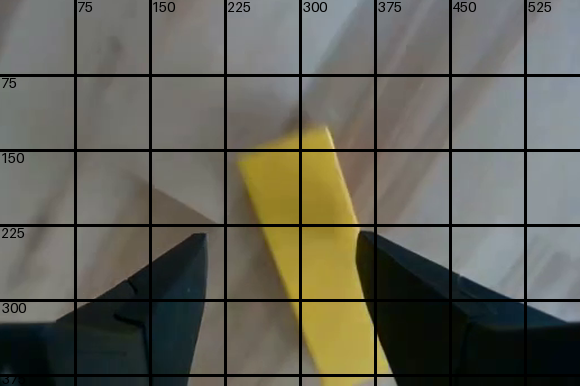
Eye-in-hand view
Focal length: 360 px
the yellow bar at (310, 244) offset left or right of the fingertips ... Right 0.8cm
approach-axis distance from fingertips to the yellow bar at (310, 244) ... 0.7cm
